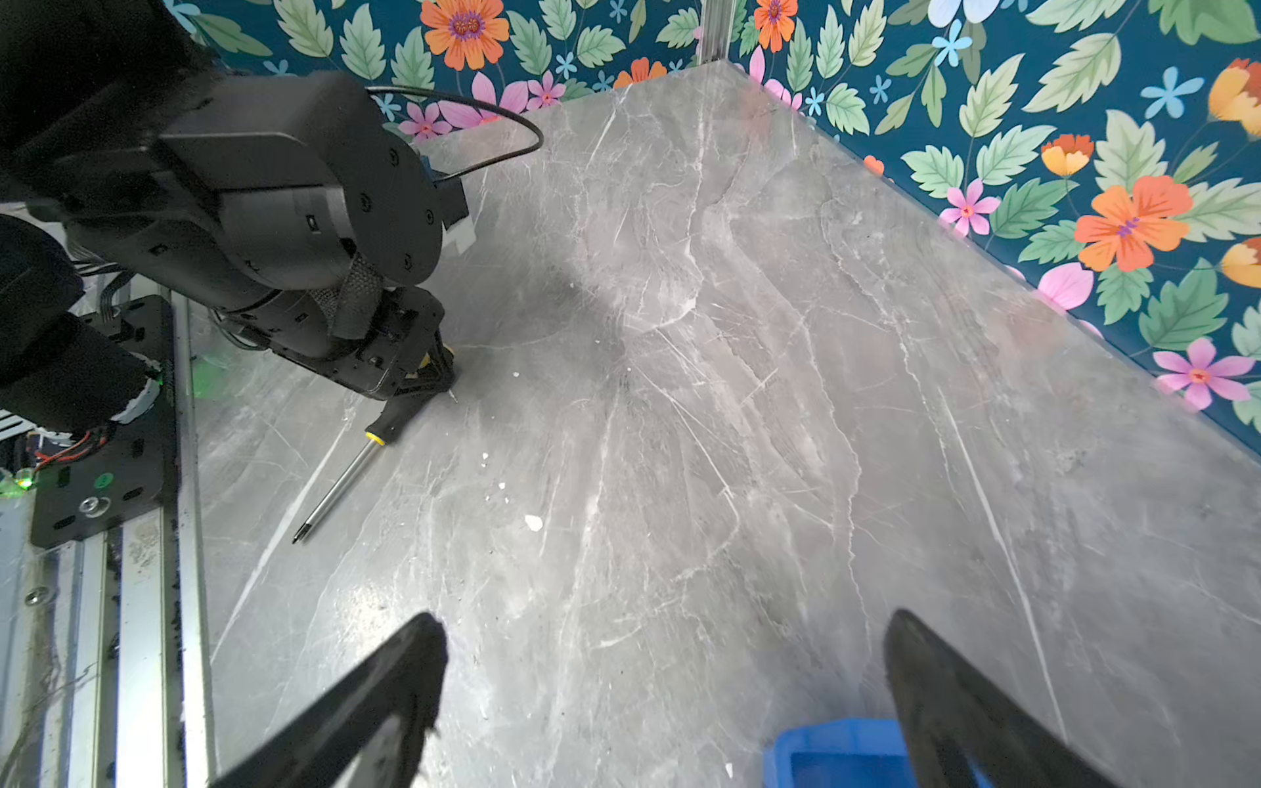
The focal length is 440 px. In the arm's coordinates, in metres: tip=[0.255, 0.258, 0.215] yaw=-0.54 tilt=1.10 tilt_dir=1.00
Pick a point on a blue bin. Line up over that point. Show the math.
Blue bin: at (834, 749)
Going straight down, the gripper lands at: (637, 691)
Error right in the image ≈ 0.087 m
Error up in the image ≈ -0.025 m
Image right, in the arm's axes = (cos(yaw), sin(yaw)) = (cos(-0.54), sin(-0.54)) = (0.858, -0.514)
Image up, in the arm's axes = (-sin(yaw), cos(yaw)) = (0.514, 0.858)
Move = error right * image right + error up * image up = 0.087 * (0.858, -0.514) + (-0.025) * (0.514, 0.858) = (0.062, -0.066) m
Target = tip + move = (0.255, 0.258) + (0.062, -0.066) = (0.317, 0.192) m
Distance to move = sqrt(0.062^2 + (-0.066)^2) = 0.091 m
Lined up to begin with (within 0.02 m)? 0.091 >= 0.02, so no
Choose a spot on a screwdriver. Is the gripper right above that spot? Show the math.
Screwdriver: at (352, 469)
Going straight down, the gripper lands at: (637, 691)
Error right in the image ≈ -0.207 m
Error up in the image ≈ 0.126 m
Image right, in the arm's axes = (cos(yaw), sin(yaw)) = (cos(-0.54), sin(-0.54)) = (0.858, -0.514)
Image up, in the arm's axes = (-sin(yaw), cos(yaw)) = (0.514, 0.858)
Move = error right * image right + error up * image up = -0.207 * (0.858, -0.514) + 0.126 * (0.514, 0.858) = (-0.113, 0.215) m
Target = tip + move = (0.255, 0.258) + (-0.113, 0.215) = (0.142, 0.473) m
Distance to move = sqrt((-0.113)^2 + 0.215^2) = 0.243 m
Lined up (within 0.02 m)? 0.243 >= 0.02, so no
